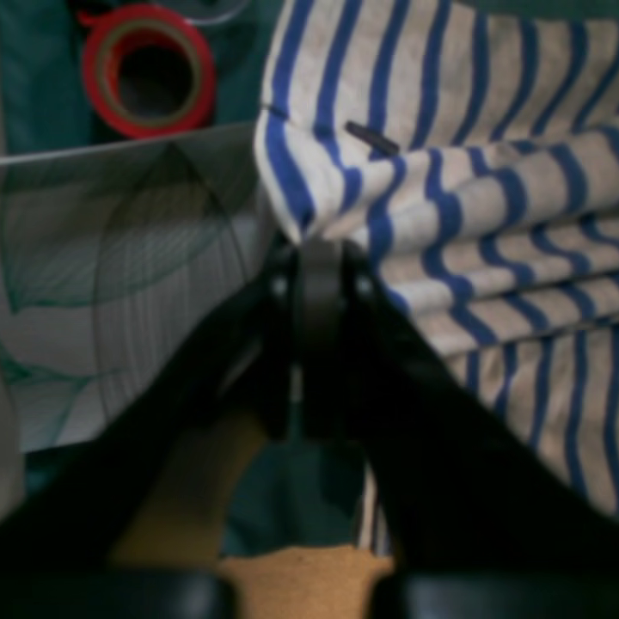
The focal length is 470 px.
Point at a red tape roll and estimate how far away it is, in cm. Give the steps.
Location: (140, 27)
Edge pixels: (82, 78), (213, 62)
Size in pixels = √((213 - 82)² + (78 - 62)²) = 132 px
Actual size ≈ 5.1 cm
Distance from the camera = focal length · actual size / size in pixels = 470 · 5.1 / 132 = 18.2 cm
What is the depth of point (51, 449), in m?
0.201
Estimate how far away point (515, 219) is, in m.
0.191
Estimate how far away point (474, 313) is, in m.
0.195
